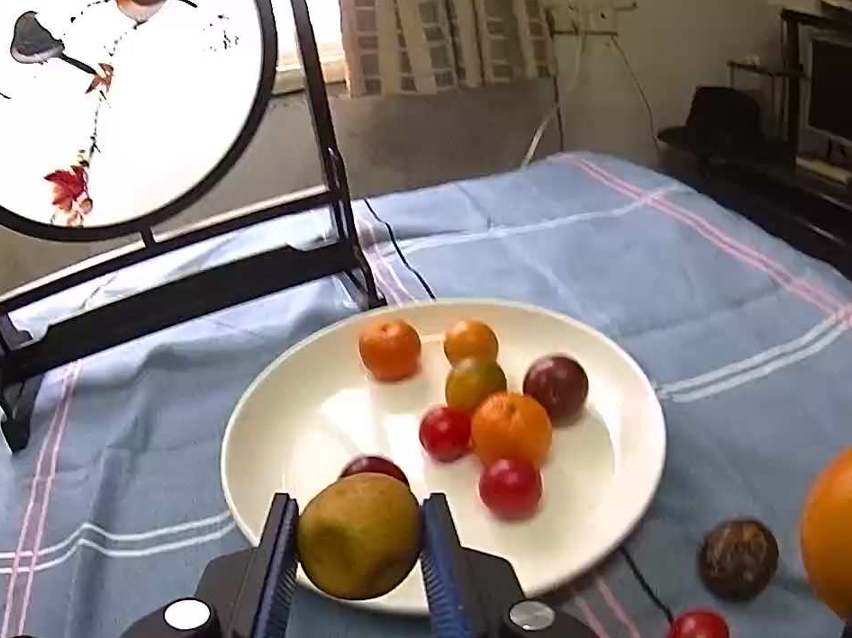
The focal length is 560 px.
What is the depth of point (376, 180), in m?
1.163
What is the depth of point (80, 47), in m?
0.338
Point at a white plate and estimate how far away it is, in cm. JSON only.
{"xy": [630, 449], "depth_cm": 28.0}
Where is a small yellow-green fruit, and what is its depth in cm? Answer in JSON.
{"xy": [359, 534], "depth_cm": 10.6}
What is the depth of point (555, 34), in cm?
103.2
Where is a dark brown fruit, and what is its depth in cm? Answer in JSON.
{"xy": [738, 559], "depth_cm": 20.6}
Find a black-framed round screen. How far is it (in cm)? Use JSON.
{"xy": [99, 71], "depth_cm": 35.5}
